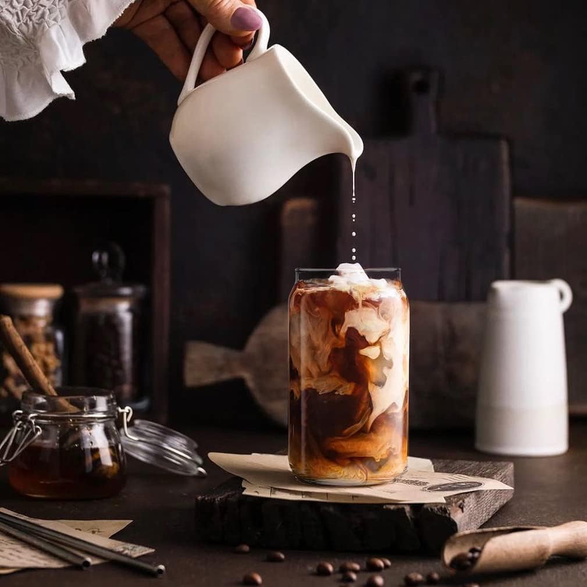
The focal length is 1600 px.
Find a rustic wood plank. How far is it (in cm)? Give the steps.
Pixel: (348, 518)
Edge pixels: (195, 525), (510, 497)
Size in the image = sqrt((510 - 195)^2 + (525 - 497)^2) = 316 px
Actual size: about 18.8 cm
Depth = focal length * actual size / size in the image = 1600 * 18.8 / 316 = 95.2 cm
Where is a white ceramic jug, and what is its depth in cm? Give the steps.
Pixel: (254, 125)
Edge pixels: (171, 142), (331, 107)
Size in the image = sqrt((331 - 171)^2 + (142 - 107)^2) = 164 px
Actual size: about 10.1 cm
Depth = focal length * actual size / size in the image = 1600 * 10.1 / 164 = 98.5 cm
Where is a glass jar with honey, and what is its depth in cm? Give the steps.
Pixel: (69, 446)
Edge pixels: (53, 497), (89, 387)
Size in the image = sqrt((89 - 53)^2 + (497 - 387)^2) = 116 px
Actual size: about 7.8 cm
Depth = focal length * actual size / size in the image = 1600 * 7.8 / 116 = 107.6 cm
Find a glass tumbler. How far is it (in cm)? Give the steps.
Pixel: (348, 376)
Edge pixels: (347, 483), (350, 270)
Size in the image = sqrt((350 - 347)^2 + (483 - 270)^2) = 213 px
Actual size: about 13.0 cm
Depth = focal length * actual size / size in the image = 1600 * 13.0 / 213 = 97.7 cm
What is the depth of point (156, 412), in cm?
138.7
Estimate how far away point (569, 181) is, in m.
1.504
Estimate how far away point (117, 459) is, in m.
1.093
